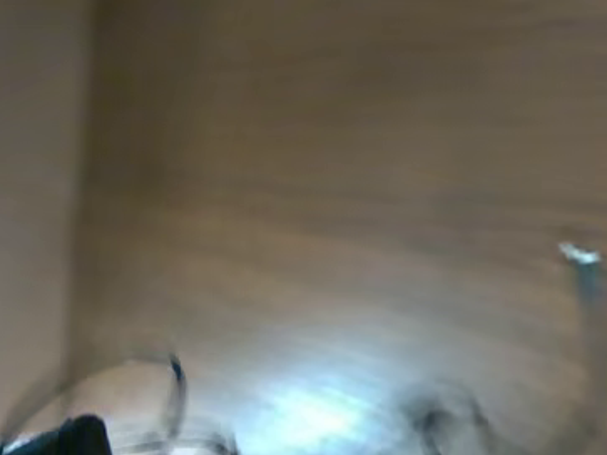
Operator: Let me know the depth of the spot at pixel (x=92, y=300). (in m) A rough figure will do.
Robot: Roughly 0.84 m.
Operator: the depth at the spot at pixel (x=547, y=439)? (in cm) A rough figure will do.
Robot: Roughly 33 cm.
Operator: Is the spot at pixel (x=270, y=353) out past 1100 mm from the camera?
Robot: No.
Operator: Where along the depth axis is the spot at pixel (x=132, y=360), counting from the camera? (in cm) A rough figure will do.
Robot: Roughly 74 cm.
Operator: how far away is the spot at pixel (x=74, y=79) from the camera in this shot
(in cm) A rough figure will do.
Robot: Roughly 87 cm.
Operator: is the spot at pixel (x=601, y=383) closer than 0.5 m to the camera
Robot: Yes.
